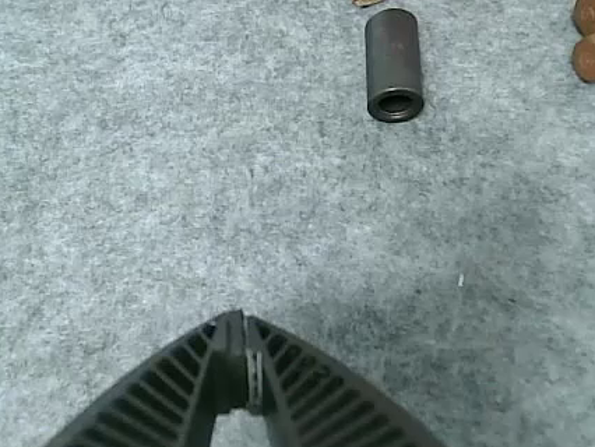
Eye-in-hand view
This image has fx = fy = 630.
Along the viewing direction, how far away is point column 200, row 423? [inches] Close to 4.0 in.
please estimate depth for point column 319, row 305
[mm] Close to 184 mm.
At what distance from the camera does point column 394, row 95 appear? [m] Approximately 0.209 m.
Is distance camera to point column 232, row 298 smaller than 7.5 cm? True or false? false
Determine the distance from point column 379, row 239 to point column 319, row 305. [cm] Best guess: 2.8 cm.
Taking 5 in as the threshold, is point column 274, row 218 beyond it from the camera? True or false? true
